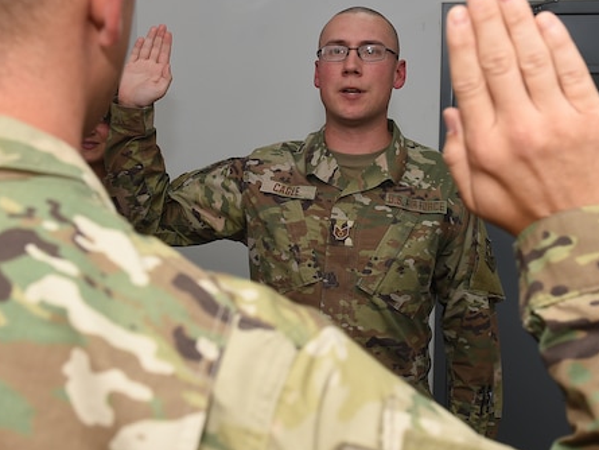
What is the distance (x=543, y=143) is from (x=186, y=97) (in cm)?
273

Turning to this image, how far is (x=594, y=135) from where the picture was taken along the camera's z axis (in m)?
0.62

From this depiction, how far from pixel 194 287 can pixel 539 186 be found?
0.29 meters

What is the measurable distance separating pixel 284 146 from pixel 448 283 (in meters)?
0.66

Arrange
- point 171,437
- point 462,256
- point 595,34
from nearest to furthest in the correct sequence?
point 171,437 < point 462,256 < point 595,34

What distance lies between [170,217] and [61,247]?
168 cm

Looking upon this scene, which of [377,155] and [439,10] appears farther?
[439,10]

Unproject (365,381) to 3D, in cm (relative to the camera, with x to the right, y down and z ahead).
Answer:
(5, 11, 55)

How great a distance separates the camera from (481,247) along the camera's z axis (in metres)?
2.22

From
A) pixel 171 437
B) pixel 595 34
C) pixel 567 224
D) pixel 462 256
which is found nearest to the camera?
pixel 171 437

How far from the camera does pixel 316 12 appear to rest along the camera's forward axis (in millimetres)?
3129

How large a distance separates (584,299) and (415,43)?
265 cm

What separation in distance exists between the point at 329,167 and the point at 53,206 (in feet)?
5.77

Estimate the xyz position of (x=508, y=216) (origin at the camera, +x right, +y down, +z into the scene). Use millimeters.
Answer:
(176, -8, 666)

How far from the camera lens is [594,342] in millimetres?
594

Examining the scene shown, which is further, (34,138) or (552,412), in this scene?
(552,412)

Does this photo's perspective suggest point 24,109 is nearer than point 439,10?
Yes

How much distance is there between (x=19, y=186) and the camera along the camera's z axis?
534mm

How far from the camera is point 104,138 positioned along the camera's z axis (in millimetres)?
2114

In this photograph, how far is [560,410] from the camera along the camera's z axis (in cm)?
316

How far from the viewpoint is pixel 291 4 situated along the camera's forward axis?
314 centimetres

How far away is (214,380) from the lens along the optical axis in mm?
513

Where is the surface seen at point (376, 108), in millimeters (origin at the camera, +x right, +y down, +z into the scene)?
(223, -343, 2270)
